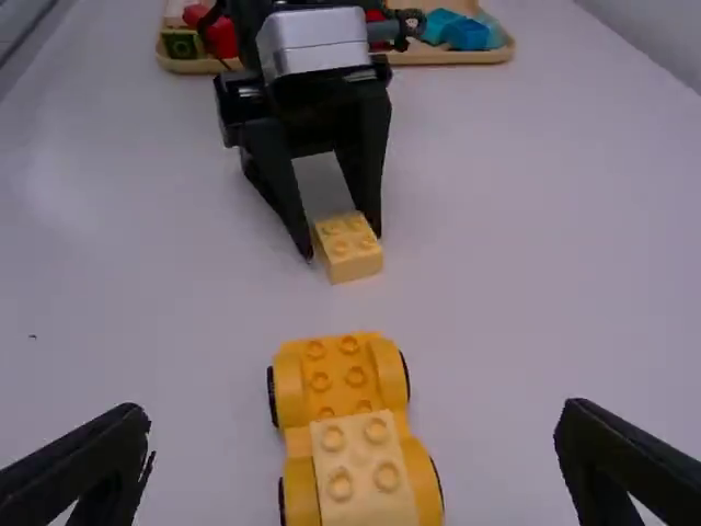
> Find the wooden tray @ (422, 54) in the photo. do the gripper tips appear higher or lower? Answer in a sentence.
In the photo, the gripper tips appear lower than the wooden tray @ (422, 54).
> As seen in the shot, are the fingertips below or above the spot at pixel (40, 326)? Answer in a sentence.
In the shot, the fingertips are below the spot at pixel (40, 326).
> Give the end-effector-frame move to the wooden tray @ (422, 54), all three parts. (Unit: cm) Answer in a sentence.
Move the gripper 7.0 centimeters to the right, 7.9 centimeters up and 42.1 centimeters forward.
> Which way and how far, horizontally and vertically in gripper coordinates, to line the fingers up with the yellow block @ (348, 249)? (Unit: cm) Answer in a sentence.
The in-plane displacement from the gripper axis to the yellow block @ (348, 249) amounts to 0.3 centimeters to the left and 2.5 centimeters down.
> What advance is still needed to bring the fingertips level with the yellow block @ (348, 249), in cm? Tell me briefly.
Something like 15.7 centimeters.
